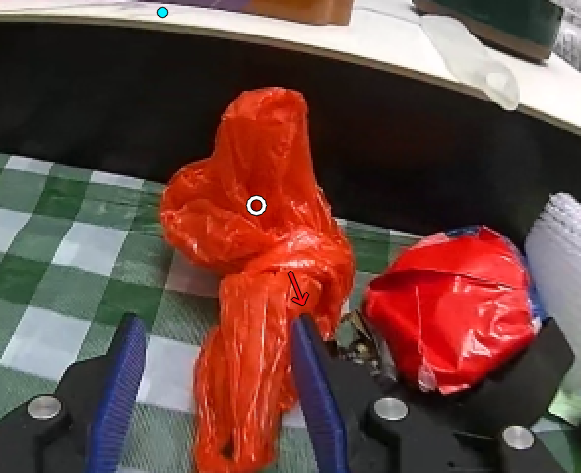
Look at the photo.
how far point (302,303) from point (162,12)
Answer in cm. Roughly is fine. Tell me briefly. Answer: About 16 centimeters.
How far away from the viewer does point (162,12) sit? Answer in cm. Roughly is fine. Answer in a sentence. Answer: The camera is 20 centimeters from point (162,12).
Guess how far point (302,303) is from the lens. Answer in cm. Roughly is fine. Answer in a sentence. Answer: It's roughly 15 centimeters from the lens.
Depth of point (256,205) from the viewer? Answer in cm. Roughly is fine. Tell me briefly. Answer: Approximately 17 centimeters.
